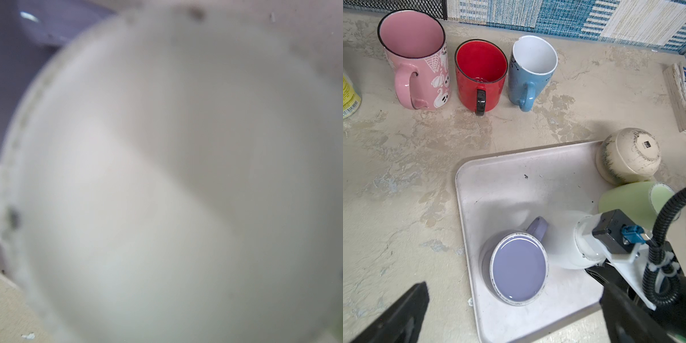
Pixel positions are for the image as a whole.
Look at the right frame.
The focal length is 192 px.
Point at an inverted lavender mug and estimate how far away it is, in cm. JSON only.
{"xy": [518, 268], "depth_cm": 22.8}
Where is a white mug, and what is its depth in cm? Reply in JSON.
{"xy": [563, 246], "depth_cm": 24.6}
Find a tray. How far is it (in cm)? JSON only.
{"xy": [518, 178], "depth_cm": 35.7}
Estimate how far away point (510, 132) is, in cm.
38.8
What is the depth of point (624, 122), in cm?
47.4
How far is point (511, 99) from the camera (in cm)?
39.9
